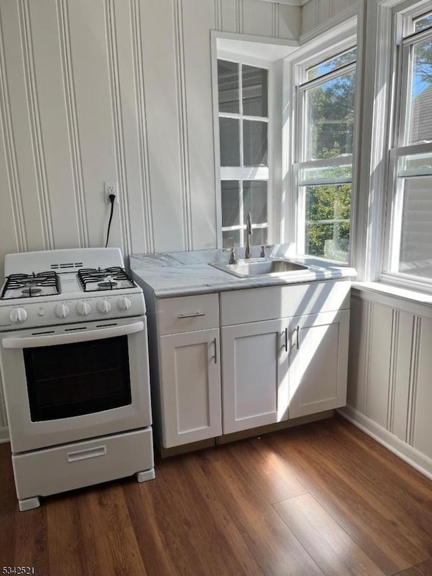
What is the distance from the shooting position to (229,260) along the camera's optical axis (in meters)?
2.72

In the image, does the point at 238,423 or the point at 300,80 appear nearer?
the point at 238,423

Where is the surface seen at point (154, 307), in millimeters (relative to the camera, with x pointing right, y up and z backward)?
(-282, -92, -1989)

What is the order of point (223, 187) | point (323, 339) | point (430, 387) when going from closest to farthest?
1. point (430, 387)
2. point (323, 339)
3. point (223, 187)

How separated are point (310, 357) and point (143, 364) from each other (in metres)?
0.93

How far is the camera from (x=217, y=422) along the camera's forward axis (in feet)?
7.16

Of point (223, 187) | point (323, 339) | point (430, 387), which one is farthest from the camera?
point (223, 187)

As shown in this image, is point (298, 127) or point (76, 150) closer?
point (76, 150)

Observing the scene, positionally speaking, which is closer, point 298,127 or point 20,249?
point 20,249

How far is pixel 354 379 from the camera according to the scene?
2473mm

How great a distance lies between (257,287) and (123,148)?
1.09 m

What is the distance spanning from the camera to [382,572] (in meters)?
1.50

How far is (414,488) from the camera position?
6.28ft

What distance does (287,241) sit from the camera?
3068 mm

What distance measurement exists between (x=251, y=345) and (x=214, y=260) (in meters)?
0.72

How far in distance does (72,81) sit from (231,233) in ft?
4.16

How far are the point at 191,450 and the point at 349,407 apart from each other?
96 cm

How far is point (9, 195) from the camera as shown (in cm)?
222

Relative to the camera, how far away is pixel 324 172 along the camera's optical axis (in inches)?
107

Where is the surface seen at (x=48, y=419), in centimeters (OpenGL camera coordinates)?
(-71, -55, -182)

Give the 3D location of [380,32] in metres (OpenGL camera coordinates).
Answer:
(0.80, 1.25, -2.11)

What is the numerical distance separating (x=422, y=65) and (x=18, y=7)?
6.46 feet

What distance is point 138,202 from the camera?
2480mm
